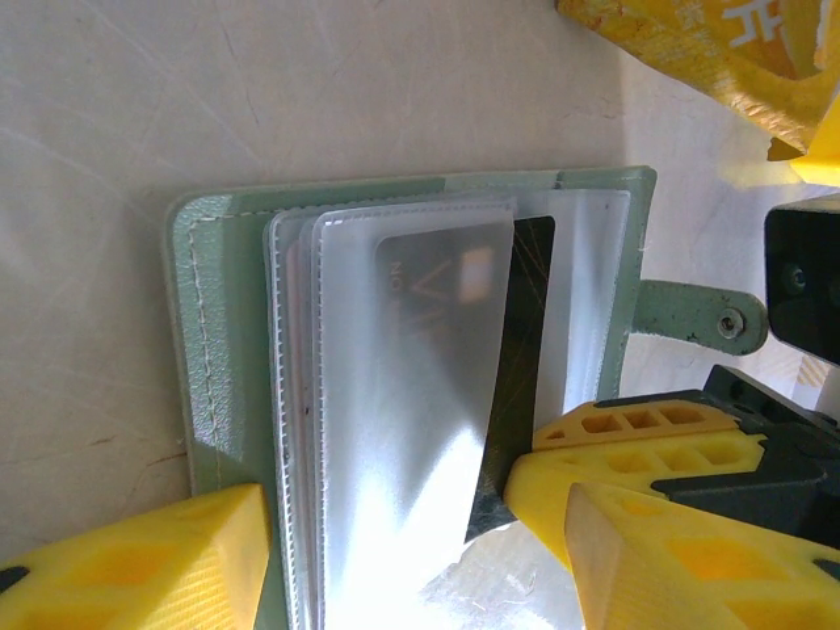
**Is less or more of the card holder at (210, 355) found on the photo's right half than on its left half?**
Less

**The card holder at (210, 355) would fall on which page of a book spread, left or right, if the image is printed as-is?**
Left

